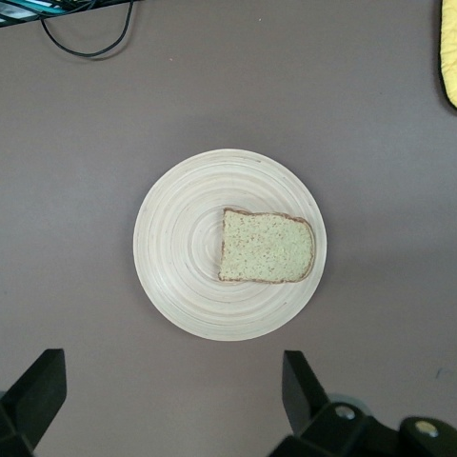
Q1. How much do the fingers need to go left or right to get in line with the toast @ <267, 248> (cm)?
A1. right by 11.8 cm

Q2. Check whether the plate @ <175, 276> sits less than 30 cm away from the jaw tips. (Y/N)
A2. N

Q3. How far must you still advance to be level with the toast @ <267, 248> (cm)?
A3. 41.2 cm

